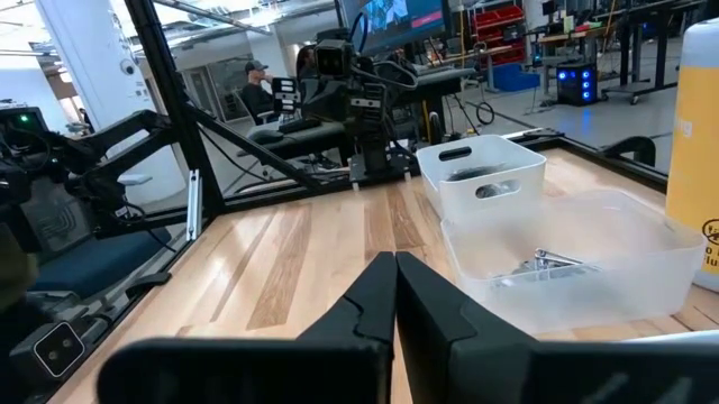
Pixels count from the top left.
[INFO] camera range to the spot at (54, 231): 1.821 meters
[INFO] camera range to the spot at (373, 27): 1.275 meters
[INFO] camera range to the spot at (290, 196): 0.776 meters
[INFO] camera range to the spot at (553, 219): 0.450 meters
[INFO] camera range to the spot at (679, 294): 0.281 meters
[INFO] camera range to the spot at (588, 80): 4.404 meters
